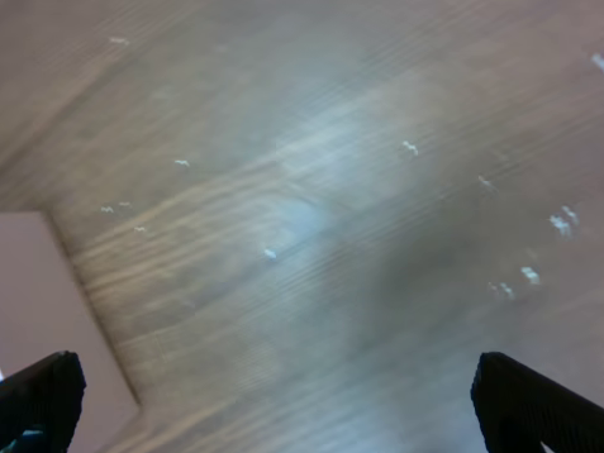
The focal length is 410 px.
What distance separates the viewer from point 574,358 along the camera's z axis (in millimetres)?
285

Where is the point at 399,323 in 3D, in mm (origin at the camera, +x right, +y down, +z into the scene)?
(69, 69, 299)

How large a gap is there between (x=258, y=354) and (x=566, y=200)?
239 millimetres

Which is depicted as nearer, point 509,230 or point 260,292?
point 509,230

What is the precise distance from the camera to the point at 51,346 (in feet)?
0.902

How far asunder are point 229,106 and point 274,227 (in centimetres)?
9.6

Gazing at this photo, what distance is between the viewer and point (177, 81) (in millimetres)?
309

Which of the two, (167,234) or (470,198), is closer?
(470,198)

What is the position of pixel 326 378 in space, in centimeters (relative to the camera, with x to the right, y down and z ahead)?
(1.8, 11.4, 30.9)

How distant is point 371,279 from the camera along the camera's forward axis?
29.9cm

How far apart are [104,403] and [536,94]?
0.372 m

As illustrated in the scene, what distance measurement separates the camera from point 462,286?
291 mm

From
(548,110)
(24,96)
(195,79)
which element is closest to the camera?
(548,110)

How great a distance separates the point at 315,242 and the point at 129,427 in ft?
0.733

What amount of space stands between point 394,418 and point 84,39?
1.242 ft

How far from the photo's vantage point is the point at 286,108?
29.9 centimetres

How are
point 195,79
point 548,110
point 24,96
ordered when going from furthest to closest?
1. point 24,96
2. point 195,79
3. point 548,110

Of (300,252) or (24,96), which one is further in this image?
(24,96)

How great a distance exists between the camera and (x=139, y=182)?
31.9 centimetres

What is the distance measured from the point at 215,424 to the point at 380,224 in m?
0.204

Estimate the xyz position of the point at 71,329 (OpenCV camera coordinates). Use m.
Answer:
(-0.176, 0.079, 0.300)

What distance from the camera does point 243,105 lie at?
30.3 cm

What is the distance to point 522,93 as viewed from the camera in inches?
10.93
